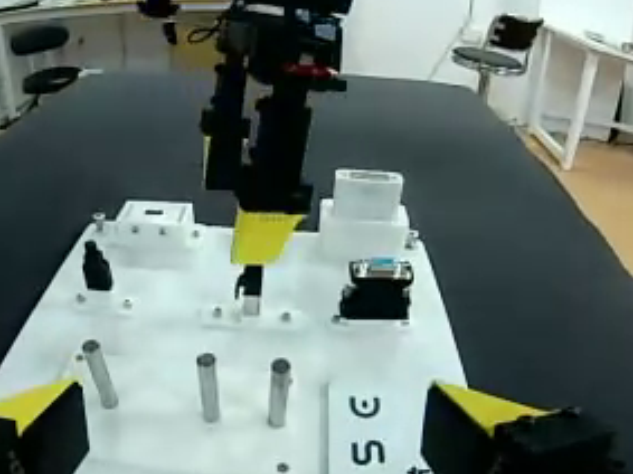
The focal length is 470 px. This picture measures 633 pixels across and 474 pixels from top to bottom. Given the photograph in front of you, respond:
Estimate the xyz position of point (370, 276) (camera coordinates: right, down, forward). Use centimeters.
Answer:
(2.8, 2.1, 24.8)

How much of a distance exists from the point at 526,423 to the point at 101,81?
31.67 inches

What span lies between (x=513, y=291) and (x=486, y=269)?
0.096 ft

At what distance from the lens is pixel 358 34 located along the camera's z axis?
2829mm

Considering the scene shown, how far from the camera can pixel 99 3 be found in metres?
2.140

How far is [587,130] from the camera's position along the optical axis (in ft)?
9.450

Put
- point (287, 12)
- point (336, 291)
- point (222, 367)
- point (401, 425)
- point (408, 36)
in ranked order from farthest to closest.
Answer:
point (408, 36) → point (336, 291) → point (222, 367) → point (401, 425) → point (287, 12)

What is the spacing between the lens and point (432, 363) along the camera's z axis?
251mm

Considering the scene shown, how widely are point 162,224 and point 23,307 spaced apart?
0.363ft

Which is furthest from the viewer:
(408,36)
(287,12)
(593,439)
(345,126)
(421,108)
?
(408,36)

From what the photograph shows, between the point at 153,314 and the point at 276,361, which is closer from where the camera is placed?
the point at 276,361

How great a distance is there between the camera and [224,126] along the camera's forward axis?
0.859ft

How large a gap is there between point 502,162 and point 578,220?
128 mm

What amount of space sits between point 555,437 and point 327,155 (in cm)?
43.2

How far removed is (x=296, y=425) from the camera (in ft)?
0.684

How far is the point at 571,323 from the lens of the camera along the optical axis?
0.959 ft

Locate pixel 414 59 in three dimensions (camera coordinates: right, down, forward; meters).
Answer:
(0.667, -1.144, 2.883)

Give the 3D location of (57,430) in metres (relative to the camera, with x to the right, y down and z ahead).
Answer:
(-0.054, 0.043, 0.084)

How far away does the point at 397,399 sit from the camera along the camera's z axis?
0.226 metres

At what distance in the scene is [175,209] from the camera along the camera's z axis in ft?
1.069

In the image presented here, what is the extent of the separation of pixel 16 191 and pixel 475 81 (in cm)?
303.4

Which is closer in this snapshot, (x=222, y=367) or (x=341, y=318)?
(x=222, y=367)

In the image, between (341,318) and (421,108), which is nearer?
(341,318)
